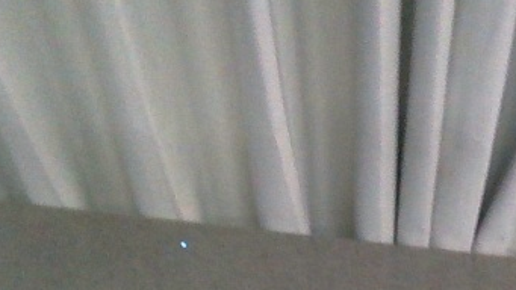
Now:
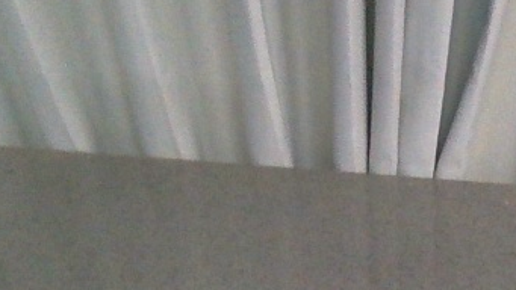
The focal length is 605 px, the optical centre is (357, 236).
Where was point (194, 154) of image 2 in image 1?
[196, 217]
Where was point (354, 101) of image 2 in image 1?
[383, 168]
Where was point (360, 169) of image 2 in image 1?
[387, 240]
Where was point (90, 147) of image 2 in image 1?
[78, 205]
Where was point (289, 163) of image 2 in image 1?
[305, 231]
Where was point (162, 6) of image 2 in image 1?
[160, 54]
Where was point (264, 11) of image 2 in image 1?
[279, 64]
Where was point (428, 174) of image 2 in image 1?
[466, 248]
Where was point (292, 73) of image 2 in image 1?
[310, 131]
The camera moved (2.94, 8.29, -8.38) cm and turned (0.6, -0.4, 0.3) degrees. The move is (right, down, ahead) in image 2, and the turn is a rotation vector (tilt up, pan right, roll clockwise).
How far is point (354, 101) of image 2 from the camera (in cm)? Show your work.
Match in image 1: (383, 168)
Lens distortion: small
Corrected for the turn = (383, 168) rotated by (-0.6, 0.4, -0.3) degrees = (387, 174)
Parallax in y = 174 − 101 = 73 px
Pixels from centre = 174 − 236 = -62 px
Depth = (focal length × move down − pixels from centre × move ahead) ÷ parallax = (605 × 8.29 − (-62) × (-8.38)) ÷ 73 = (5015.45 − 519.56) ÷ 73 = 4495.89 ÷ 73 = 61.6 cm
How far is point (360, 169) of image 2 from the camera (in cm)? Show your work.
Match in image 1: (387, 240)
Lens distortion: small
Corrected for the turn = (387, 240) rotated by (-0.6, 0.4, -0.3) degrees = (391, 246)
Parallax in y = 246 − 169 = 77 px
Pixels from centre = 246 − 236 = 10 px
Depth = (focal length × move down − pixels from centre × move ahead) ÷ parallax = (605 × 8.29 − 10 × (-8.38)) ÷ 77 = (5015.45 − (-83.8)) ÷ 77 = 5099.25 ÷ 77 = 66.2 cm
